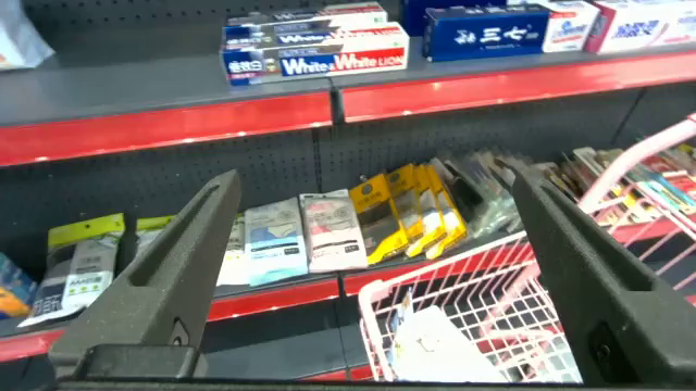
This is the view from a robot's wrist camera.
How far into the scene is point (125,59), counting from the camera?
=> approximately 49 cm
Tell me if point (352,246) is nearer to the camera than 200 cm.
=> yes
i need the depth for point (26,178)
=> approximately 73 cm
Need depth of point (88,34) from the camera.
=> approximately 56 cm
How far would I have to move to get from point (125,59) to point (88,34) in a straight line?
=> approximately 15 cm
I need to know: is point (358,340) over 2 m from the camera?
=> no
